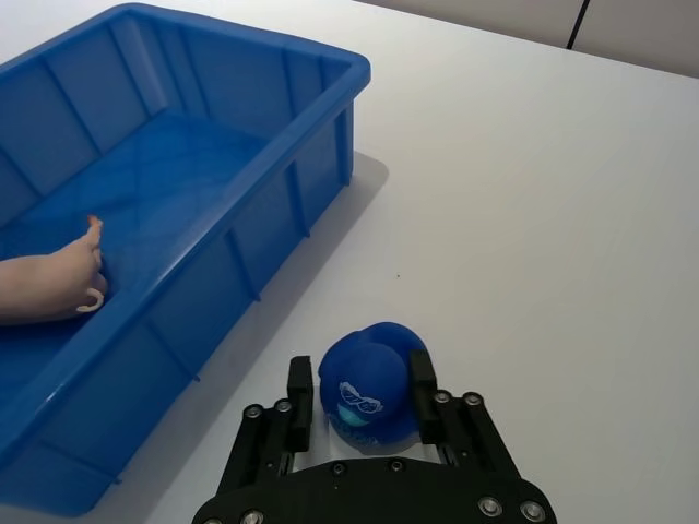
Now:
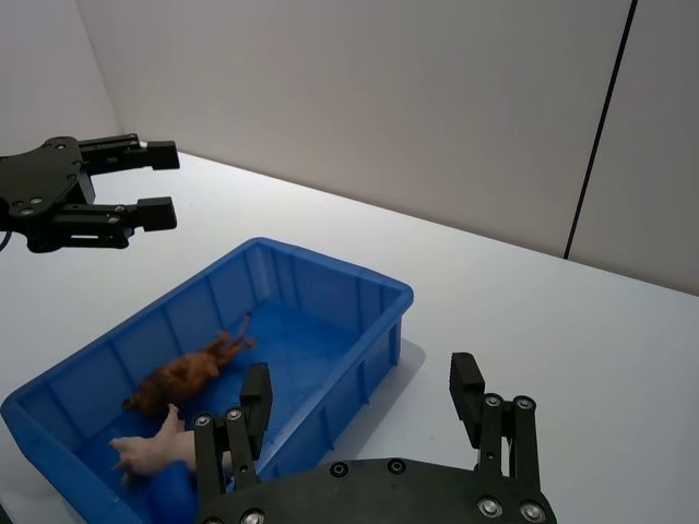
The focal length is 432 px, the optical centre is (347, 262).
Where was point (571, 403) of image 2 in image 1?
[584, 222]
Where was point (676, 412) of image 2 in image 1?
out of view
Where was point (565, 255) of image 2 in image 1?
[569, 45]
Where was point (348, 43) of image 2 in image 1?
out of view
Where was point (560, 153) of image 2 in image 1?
out of view
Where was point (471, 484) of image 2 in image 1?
on the gripper
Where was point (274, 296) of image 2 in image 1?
[173, 104]
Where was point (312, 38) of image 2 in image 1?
out of view
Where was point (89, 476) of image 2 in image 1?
out of view
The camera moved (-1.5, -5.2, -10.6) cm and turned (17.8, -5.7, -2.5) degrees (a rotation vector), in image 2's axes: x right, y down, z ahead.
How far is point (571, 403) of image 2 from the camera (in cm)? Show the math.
In image 1: (584, 222)
Lens distortion: small
With the camera's turn undone = (584, 222) rotated by (-17.8, 5.7, 2.5) degrees = (649, 372)
Shift in x = 649 - 571 = 78 px
Pixels from centre = 649 - 347 = 302 px
Depth = (focal length * move right - pixels from centre * move ahead) / shift = (432 * (-1.5) - 302 * (-10.6)) / 78 = (-648 - (-3201.2)) / 78 = 2553.2 / 78 = 32.7 cm
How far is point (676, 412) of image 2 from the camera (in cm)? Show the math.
In image 1: out of view, so can't triangulate
Depth by eye ≈ 32.0 cm
